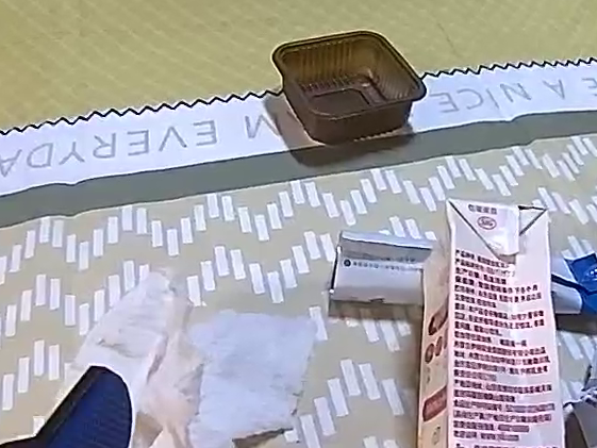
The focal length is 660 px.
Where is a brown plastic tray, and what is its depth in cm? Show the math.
Location: (348, 85)
Edge pixels: (285, 99), (416, 73)
Span in the image = √((416 − 285)² + (99 − 73)²) = 134 px
True span ≈ 7.5 cm
Distance = focal length × true span / span in the image = 660 × 7.5 / 134 = 36.9 cm
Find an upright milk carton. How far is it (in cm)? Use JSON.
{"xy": [495, 381], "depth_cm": 19.7}
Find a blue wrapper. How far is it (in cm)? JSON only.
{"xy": [591, 285], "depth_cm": 29.4}
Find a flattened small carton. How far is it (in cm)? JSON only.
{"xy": [383, 269], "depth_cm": 26.9}
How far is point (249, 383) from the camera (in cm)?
23.8
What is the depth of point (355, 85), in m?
0.361
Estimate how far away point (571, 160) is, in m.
0.369
